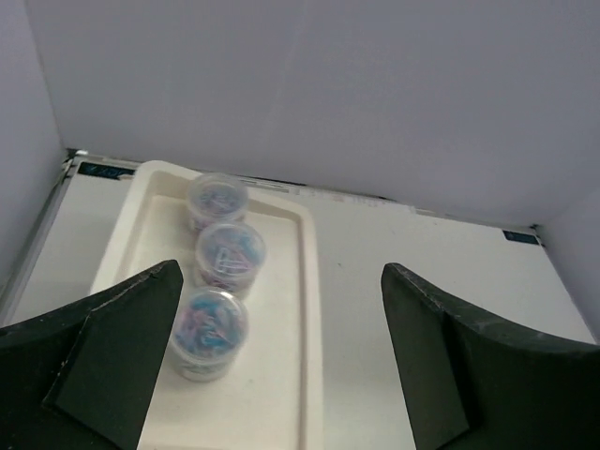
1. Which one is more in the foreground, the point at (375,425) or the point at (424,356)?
The point at (424,356) is closer.
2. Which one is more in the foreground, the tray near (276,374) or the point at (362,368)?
The tray near (276,374) is closer.
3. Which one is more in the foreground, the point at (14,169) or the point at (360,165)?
The point at (14,169) is closer.
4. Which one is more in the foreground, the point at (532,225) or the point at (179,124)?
The point at (179,124) is closer.
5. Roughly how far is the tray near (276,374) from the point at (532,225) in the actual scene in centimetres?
Close to 98.9 cm.
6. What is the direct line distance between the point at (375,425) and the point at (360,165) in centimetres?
Around 50.5 cm.
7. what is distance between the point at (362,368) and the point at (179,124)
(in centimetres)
About 54.5 cm apart.
